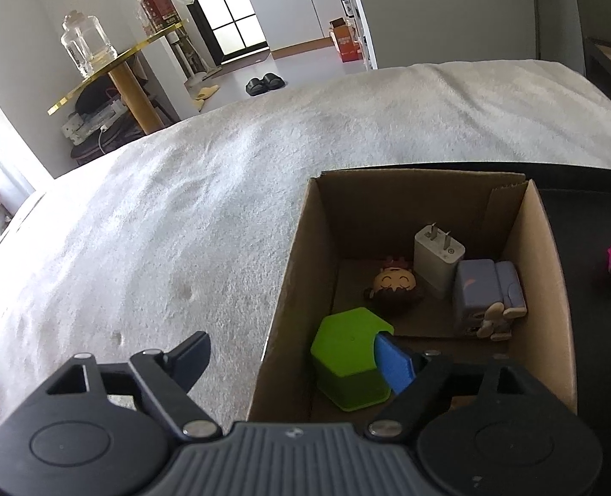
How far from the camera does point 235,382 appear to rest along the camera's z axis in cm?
22.8

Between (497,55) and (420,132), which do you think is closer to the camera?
(420,132)

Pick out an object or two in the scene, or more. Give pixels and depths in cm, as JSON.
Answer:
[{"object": "green six-sided block", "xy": [348, 362], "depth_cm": 16.1}, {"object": "fluffy white bed cover", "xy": [177, 216], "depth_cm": 41.1}, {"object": "white wall plug", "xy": [437, 254], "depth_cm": 19.5}, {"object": "cardboard box", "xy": [546, 275], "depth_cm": 13.4}, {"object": "grey-purple toy", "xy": [488, 301], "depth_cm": 16.5}]

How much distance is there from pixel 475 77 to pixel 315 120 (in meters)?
0.31

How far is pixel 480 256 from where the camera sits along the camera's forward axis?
221 mm

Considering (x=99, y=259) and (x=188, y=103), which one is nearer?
(x=99, y=259)

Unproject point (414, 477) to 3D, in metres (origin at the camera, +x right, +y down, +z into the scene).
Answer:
(0.020, 0.041, 0.044)

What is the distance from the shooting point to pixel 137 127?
1.21 m

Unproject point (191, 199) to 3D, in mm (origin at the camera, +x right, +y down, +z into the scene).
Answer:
(-163, -71, 430)

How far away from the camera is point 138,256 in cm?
37.4

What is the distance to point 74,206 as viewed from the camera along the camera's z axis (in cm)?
60.5

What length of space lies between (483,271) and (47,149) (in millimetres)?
1734

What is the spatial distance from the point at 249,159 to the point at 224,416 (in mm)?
366

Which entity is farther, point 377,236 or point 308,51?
point 308,51

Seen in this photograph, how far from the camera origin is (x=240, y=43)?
103.27 inches

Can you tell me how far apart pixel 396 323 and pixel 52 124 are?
5.711ft

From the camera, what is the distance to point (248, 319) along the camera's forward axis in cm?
26.4

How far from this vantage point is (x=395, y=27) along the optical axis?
3.727ft
